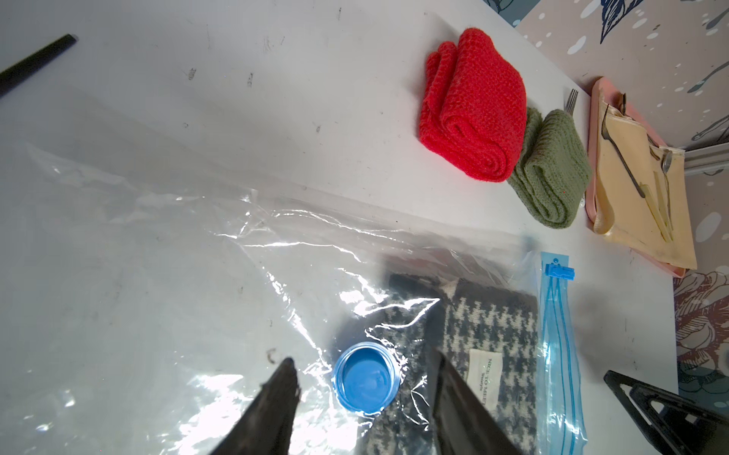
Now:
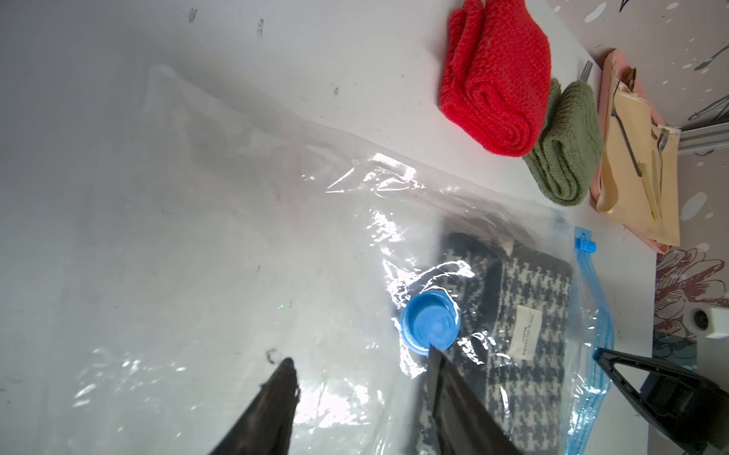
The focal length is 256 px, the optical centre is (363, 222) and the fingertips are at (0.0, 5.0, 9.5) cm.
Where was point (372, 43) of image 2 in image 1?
[352, 86]
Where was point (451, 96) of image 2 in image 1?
[428, 128]
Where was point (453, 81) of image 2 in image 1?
[429, 116]
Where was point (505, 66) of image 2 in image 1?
[476, 101]
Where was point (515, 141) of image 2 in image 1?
[494, 167]
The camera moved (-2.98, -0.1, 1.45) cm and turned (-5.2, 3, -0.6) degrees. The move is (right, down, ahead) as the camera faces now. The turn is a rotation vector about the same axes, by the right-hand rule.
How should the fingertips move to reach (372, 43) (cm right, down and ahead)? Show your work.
Match in image 1: (352, 86)
Lens distortion: small
Without the rotation = (352, 86) rotated by (5.2, -3, 0.6) degrees = (339, 54)
Parallax in x = 339 - 372 = -33 px
Pixels from centre = 339 - 363 = -24 px
Depth = (focal length · move right - pixels from centre · move ahead) / parallax = (256 · (-2.98) - (-24) · 1.45) / (-33) = (-762.88 - (-34.8)) / (-33) = -728.08 / (-33) = 22.1 cm
Right of the camera ≈ 0.8 cm
Down from the camera ≈ -14.5 cm
Offset = (right, down, depth) - fingertips = (0.8, -14.5, 22.1) - (0.0, 5.0, 9.5) = (0.8, -19.5, 12.6) cm
Would the fingertips close on that exact spot? no
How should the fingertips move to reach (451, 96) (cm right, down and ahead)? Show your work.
Match in image 1: (428, 128)
Lens distortion: small
Without the rotation = (428, 128) rotated by (5.2, -3, 0.6) degrees = (417, 103)
Parallax in x = 417 - 451 = -34 px
Pixels from centre = 417 - 363 = 54 px
Depth = (focal length · move right - pixels from centre · move ahead) / parallax = (256 · (-2.98) - 54 · 1.45) / (-34) = (-762.88 - 78.3) / (-34) = -841.18 / (-34) = 24.7 cm
Right of the camera ≈ 8.6 cm
Down from the camera ≈ -11.4 cm
Offset = (right, down, depth) - fingertips = (8.6, -11.4, 24.7) - (0.0, 5.0, 9.5) = (8.6, -16.4, 15.2) cm
Would the fingertips close on that exact spot? no
